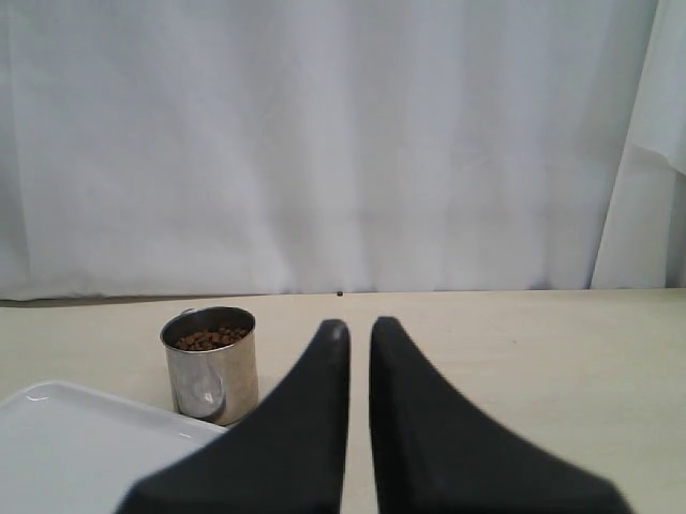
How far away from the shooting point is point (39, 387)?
509 mm

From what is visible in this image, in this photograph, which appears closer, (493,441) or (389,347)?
(493,441)

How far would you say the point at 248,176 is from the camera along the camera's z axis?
0.68 meters

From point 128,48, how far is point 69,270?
11.57 inches

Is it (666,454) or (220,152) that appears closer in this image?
(666,454)

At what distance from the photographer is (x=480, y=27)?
0.62 m

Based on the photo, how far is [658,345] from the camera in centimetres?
58.2

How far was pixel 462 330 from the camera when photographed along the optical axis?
24.51 inches

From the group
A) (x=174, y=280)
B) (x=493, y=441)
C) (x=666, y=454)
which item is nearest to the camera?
(x=493, y=441)

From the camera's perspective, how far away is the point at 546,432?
1.470ft

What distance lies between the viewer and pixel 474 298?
2.319 feet

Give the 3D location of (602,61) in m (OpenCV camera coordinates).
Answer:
(0.314, -0.211, 0.643)

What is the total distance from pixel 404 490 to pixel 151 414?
1.493 feet

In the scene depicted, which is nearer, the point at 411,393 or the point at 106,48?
the point at 411,393

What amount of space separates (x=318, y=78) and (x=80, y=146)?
0.30 meters

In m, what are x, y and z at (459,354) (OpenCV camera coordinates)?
(0.125, 0.128, 0.570)

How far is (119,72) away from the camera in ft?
2.08

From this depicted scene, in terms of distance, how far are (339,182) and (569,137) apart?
0.30 m

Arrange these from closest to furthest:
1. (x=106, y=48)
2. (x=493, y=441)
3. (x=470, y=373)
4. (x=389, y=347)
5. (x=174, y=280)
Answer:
(x=493, y=441) < (x=389, y=347) < (x=470, y=373) < (x=106, y=48) < (x=174, y=280)

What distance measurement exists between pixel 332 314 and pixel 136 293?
270 millimetres

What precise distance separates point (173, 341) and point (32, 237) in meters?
0.33

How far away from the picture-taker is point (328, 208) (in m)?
0.70

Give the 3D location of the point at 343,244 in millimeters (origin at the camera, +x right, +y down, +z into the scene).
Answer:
(1, 12, 714)
